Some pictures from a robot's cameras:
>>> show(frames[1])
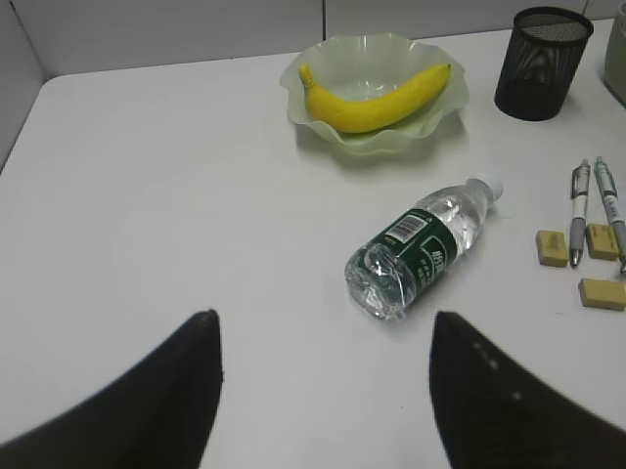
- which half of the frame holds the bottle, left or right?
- Right.
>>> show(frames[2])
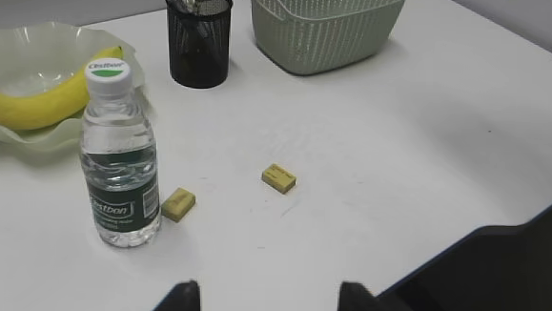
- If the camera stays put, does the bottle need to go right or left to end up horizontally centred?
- Right.
